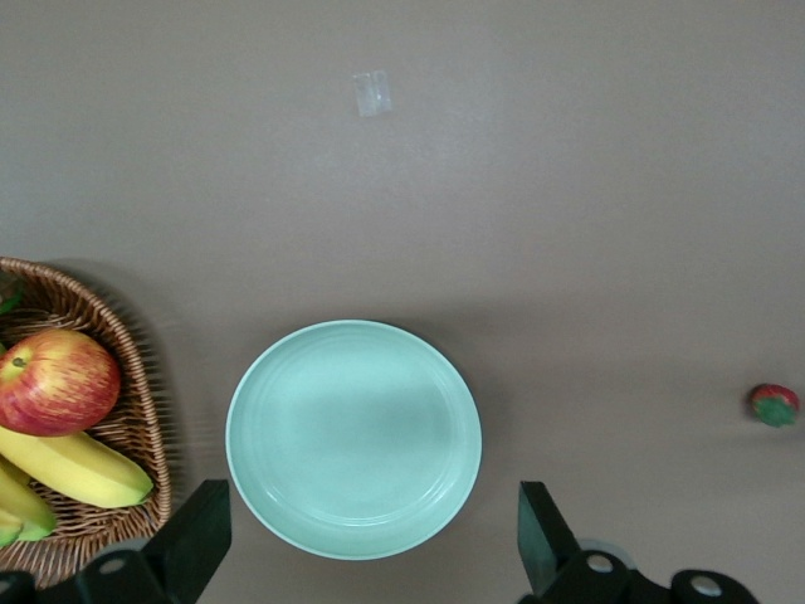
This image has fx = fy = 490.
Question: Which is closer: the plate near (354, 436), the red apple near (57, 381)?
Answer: The red apple

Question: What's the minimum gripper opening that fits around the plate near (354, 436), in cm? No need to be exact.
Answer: 20 cm

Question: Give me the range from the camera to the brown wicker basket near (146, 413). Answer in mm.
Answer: 362 mm

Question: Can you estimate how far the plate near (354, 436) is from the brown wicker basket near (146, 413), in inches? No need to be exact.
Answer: 6 in

